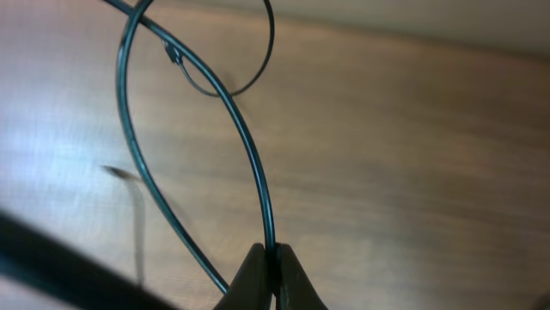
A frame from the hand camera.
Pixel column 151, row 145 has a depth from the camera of 34.5 centimeters.
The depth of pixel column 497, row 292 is 35.7 centimeters.
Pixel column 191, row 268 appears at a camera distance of 32.5 centimeters.
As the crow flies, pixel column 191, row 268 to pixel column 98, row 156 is 17.5 centimeters.
